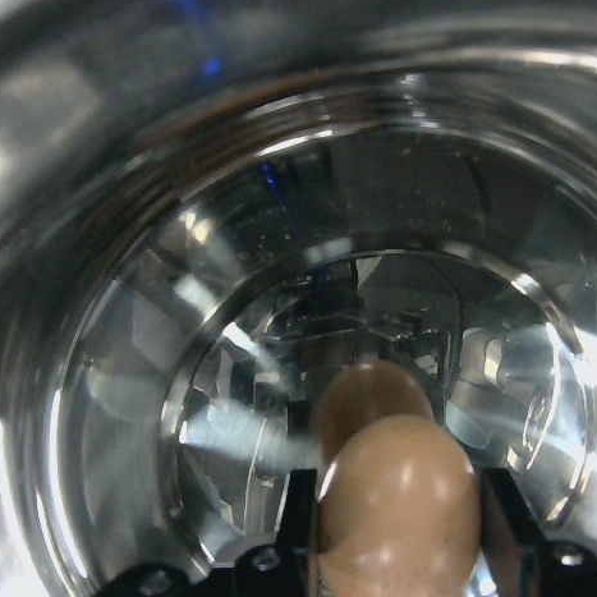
The egg at (398,510) closer than 1.5 inches to the fingertips? (yes/no)
=> yes
